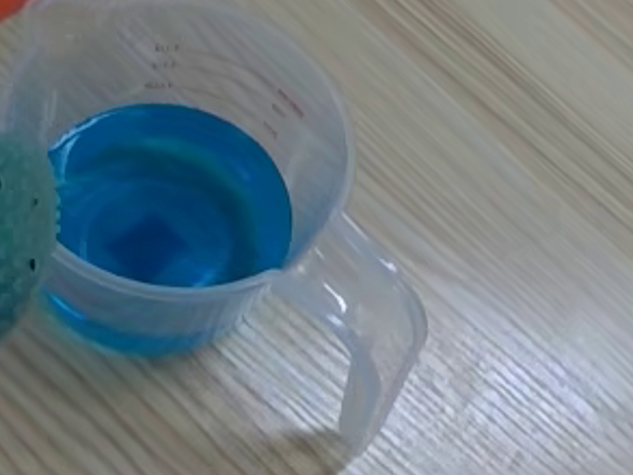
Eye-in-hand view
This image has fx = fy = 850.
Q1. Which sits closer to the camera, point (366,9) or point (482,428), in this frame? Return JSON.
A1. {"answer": "point (482,428)"}

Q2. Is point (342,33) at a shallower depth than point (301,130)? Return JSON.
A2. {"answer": false}

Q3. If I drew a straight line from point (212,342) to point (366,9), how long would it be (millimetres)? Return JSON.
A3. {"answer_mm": 168}

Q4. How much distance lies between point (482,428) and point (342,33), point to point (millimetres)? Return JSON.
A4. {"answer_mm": 178}

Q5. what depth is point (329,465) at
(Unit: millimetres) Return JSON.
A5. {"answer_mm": 299}

